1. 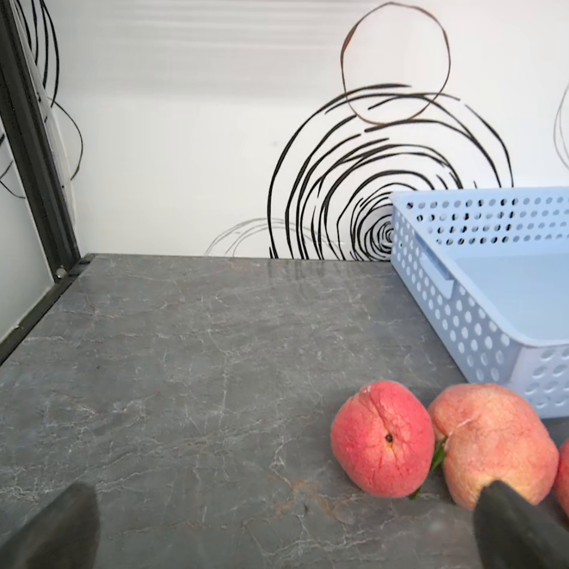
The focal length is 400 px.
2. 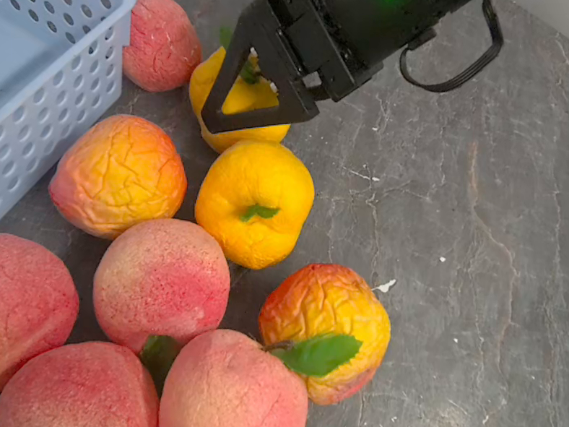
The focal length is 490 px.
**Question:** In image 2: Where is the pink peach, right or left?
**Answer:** Left.

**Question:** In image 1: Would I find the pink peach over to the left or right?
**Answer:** Right.

